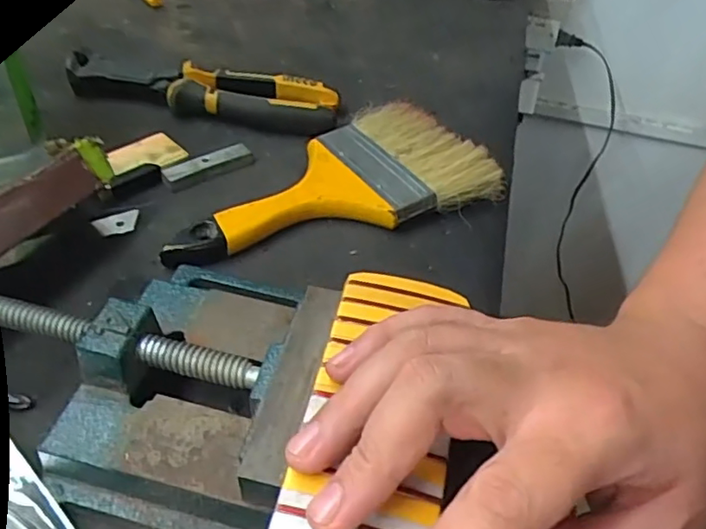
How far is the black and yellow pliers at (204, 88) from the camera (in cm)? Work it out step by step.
Edges: (65, 72), (344, 112)
Real size across the line of sight ≈ 21.6 cm
Size in pixels = sqrt((344 - 65)^2 + (112 - 72)^2) = 282 px
Focal length ≈ 610 px
Distance from the camera = focal length * real size / size in pixels = 610 * 21.6 / 282 = 46.7 cm
